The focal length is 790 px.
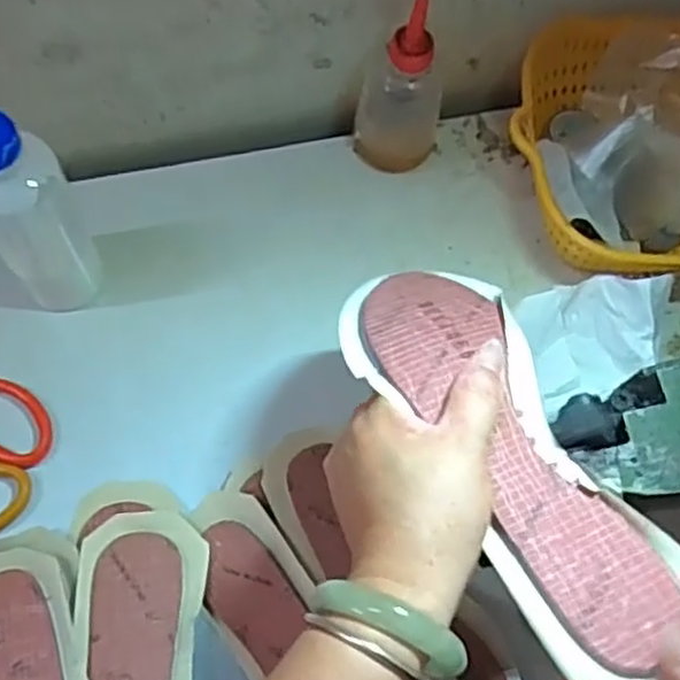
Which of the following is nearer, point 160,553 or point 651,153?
point 160,553

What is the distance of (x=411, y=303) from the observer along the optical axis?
41.5cm

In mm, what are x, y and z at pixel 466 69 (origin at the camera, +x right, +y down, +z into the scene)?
(101, -214, 635)

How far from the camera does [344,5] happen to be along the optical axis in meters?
0.544

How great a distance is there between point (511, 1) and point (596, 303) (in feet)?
0.738

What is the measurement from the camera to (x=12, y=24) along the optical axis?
49.7 centimetres

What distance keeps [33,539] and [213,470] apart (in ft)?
0.393

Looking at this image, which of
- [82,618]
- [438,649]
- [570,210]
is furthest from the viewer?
[570,210]

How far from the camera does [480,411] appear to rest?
0.346m

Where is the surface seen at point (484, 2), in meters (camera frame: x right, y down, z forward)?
(0.102, -0.238, 0.567)

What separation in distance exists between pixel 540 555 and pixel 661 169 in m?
0.345

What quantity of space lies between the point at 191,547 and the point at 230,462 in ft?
0.205

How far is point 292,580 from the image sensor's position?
1.594 ft

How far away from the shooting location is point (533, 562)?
0.334 metres

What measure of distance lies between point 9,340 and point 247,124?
0.238 metres

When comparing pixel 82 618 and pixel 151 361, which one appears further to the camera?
pixel 151 361

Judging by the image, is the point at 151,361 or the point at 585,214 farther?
the point at 151,361

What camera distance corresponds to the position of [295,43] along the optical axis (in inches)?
22.07

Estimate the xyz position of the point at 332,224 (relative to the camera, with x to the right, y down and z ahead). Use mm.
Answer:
(-5, -88, 607)

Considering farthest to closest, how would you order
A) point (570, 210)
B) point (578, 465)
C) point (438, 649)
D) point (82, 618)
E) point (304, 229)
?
1. point (304, 229)
2. point (570, 210)
3. point (82, 618)
4. point (578, 465)
5. point (438, 649)

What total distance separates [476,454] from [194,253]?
0.330 meters

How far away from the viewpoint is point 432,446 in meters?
0.334

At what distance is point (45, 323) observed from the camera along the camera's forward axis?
576mm
